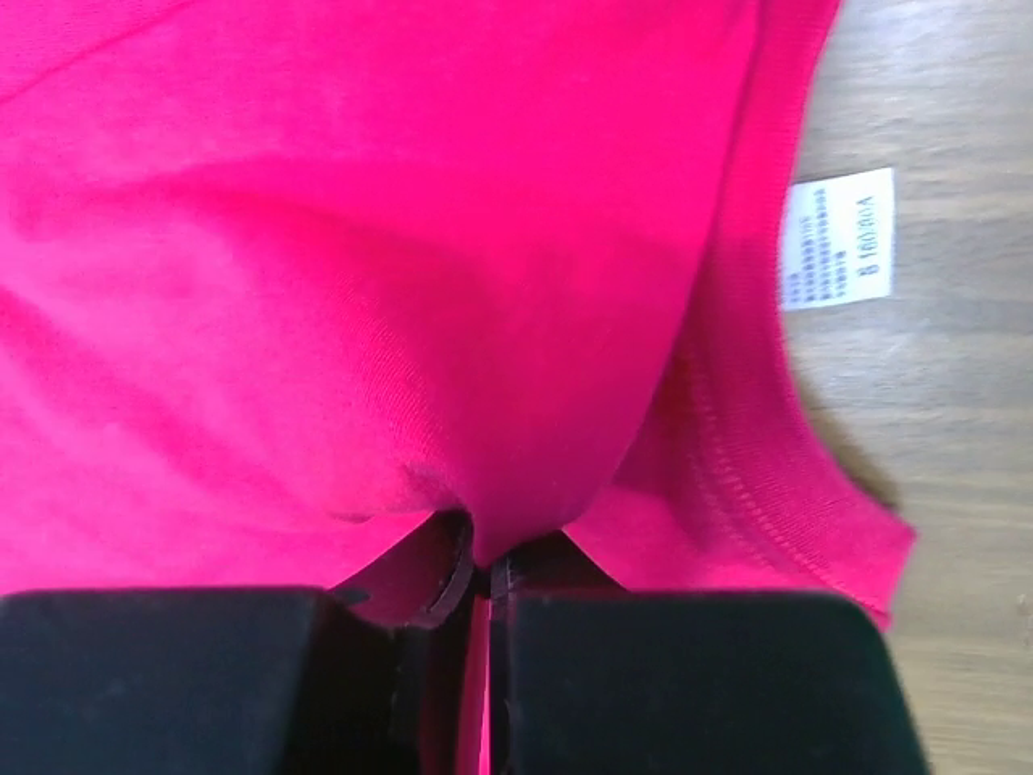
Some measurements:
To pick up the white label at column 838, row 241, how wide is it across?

Approximately 2.0 cm.

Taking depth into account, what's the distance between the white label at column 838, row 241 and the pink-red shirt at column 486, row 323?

Approximately 6.9 cm.

